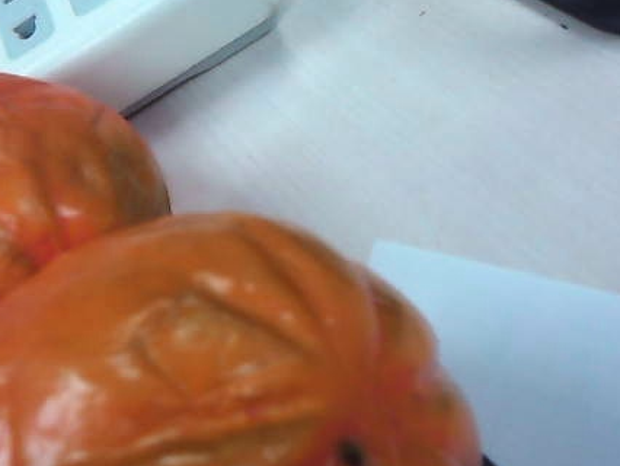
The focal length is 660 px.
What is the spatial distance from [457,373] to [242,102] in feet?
0.319

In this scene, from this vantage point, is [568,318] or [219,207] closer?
[568,318]

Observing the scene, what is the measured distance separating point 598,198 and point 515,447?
2.30 inches

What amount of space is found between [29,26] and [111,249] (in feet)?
0.418

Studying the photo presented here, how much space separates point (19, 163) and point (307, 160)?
81 millimetres

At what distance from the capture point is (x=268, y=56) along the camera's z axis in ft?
0.646

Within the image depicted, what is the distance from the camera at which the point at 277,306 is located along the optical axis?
7.9 centimetres

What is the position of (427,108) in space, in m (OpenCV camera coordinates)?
(0.031, -0.033, 0.176)

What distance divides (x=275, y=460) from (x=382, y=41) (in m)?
0.144

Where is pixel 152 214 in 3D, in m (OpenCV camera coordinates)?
(-0.032, -0.004, 0.131)

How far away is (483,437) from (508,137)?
7.1cm

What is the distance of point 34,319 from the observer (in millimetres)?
76

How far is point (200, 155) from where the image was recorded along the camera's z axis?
19.2cm

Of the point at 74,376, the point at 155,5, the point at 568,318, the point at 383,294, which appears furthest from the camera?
the point at 155,5

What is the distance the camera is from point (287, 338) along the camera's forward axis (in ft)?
0.250

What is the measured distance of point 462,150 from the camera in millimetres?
169

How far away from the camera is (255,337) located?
7.5 cm

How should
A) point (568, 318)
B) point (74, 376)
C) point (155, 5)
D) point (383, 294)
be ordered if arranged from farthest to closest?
point (155, 5), point (568, 318), point (383, 294), point (74, 376)

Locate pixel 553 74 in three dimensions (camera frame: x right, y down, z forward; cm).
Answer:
(6.1, -4.0, 16.9)

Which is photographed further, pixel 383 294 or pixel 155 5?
pixel 155 5

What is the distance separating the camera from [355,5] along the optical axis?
0.194 meters

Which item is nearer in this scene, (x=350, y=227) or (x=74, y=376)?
(x=74, y=376)

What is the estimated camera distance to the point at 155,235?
8.8 cm
